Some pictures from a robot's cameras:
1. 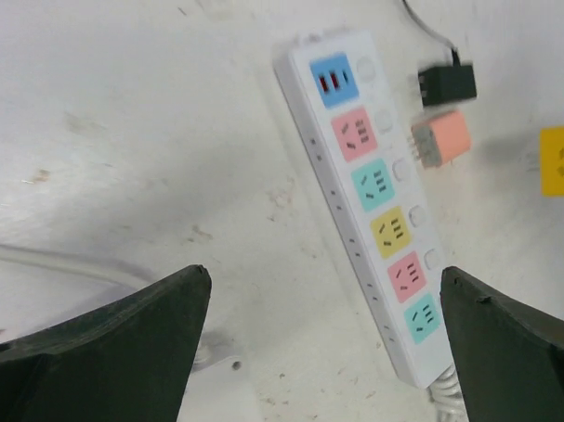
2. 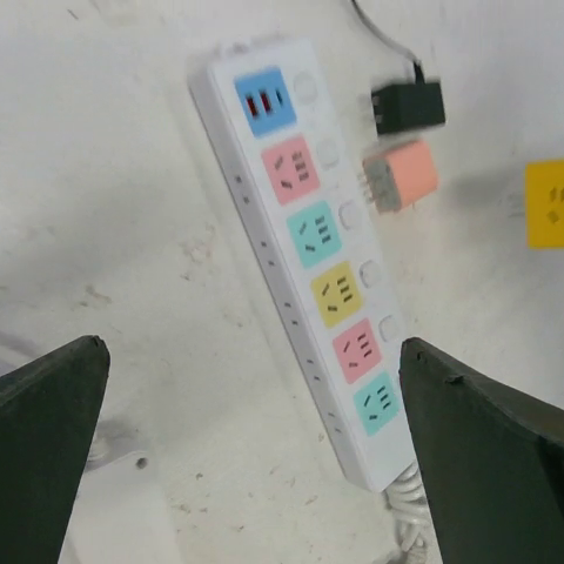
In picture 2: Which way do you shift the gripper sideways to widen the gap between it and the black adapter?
left

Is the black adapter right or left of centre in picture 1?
right

